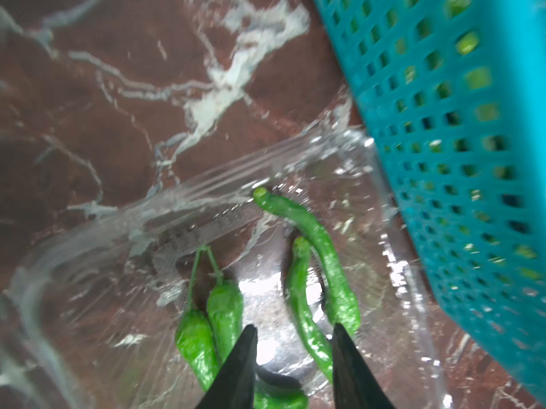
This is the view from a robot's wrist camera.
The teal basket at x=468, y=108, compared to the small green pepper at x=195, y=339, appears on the right side in the image.
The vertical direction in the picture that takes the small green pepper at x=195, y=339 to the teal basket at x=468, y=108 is up.
